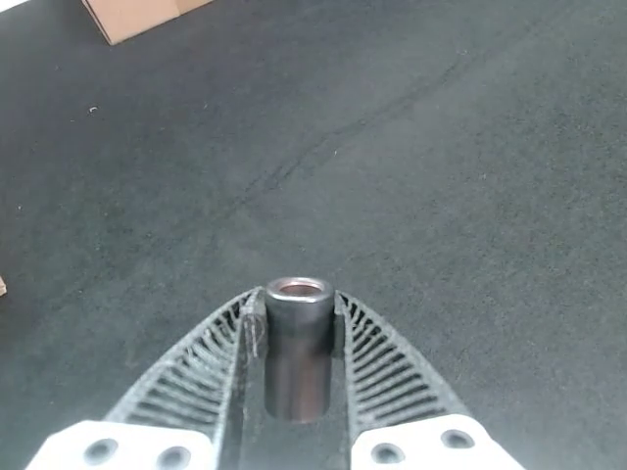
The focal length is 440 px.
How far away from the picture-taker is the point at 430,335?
237 mm

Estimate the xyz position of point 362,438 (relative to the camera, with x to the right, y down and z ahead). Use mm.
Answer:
(9, 36, 76)

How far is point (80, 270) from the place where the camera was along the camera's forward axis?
0.279 m

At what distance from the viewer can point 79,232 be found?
292 mm

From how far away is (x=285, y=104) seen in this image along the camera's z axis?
325 mm

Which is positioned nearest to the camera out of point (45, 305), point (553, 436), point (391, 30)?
point (553, 436)

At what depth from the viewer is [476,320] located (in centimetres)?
23.8

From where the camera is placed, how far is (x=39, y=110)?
351 millimetres

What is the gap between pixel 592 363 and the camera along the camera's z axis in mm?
222

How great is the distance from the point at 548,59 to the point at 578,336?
199 millimetres

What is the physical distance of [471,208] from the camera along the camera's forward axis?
0.885ft

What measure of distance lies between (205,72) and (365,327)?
11.59 inches

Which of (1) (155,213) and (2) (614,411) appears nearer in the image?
(2) (614,411)

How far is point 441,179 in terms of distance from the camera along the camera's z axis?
28.1cm

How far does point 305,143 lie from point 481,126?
0.118 metres

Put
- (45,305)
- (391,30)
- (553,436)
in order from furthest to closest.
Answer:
(391,30) > (45,305) > (553,436)

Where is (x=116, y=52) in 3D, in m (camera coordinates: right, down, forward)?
(-0.161, -0.147, 0.374)

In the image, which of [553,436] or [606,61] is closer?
[553,436]

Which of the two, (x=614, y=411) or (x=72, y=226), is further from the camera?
(x=72, y=226)

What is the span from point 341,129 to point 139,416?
254mm

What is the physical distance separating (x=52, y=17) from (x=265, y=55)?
0.215 metres

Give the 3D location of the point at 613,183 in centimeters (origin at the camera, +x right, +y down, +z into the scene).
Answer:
(18.2, -2.6, 26.6)

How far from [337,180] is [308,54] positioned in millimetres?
121
